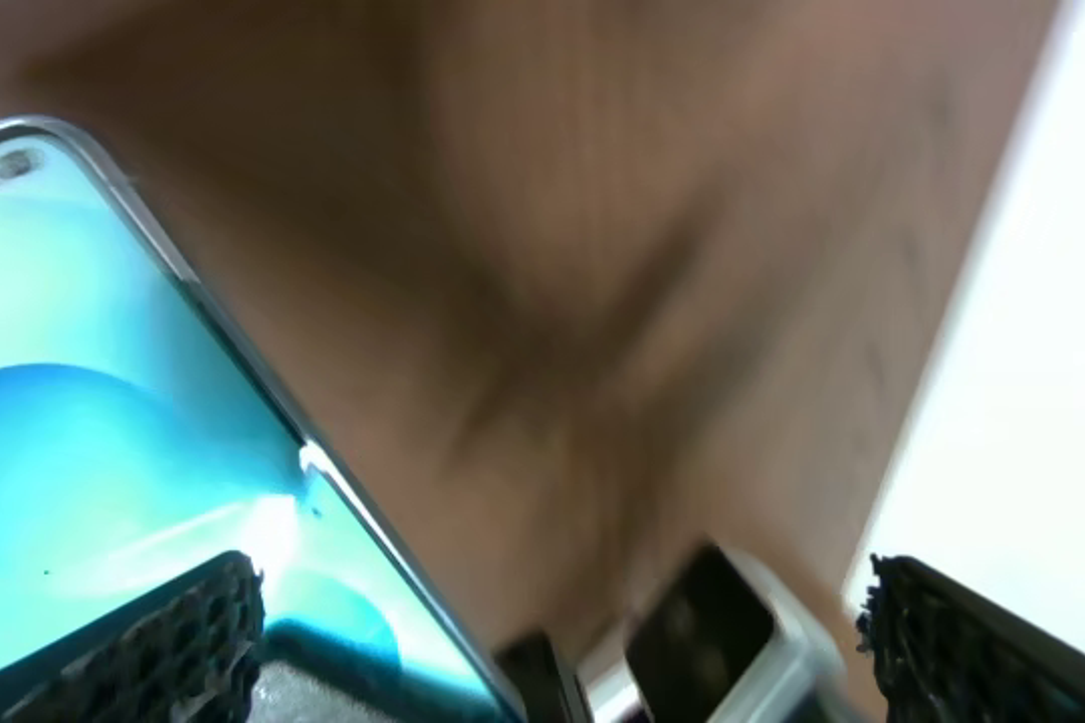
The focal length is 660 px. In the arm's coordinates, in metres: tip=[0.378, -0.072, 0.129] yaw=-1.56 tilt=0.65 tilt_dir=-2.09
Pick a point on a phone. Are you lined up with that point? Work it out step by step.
Phone: pixel (123, 454)
Going straight down, the gripper lands at: (284, 191)
Offset right in the image ≈ -0.048 m
Offset up in the image ≈ 0.004 m
Image right, in the arm's axes = (cos(yaw), sin(yaw)) = (cos(-1.56), sin(-1.56)) = (0.011, -1.000)
Image up, in the arm's axes = (-sin(yaw), cos(yaw)) = (1.000, 0.011)
Move = offset right × image right + offset up × image up = -0.048 × (0.011, -1.000) + 0.004 × (1.000, 0.011) = (0.003, 0.048) m
New position = tip + move = (0.378, -0.072) + (0.003, 0.048) = (0.381, -0.024) m
Length of the move = √(0.003² + 0.048²) = 0.048 m
Lined up (within 0.02 m)? 0.048 ≥ 0.02, so no
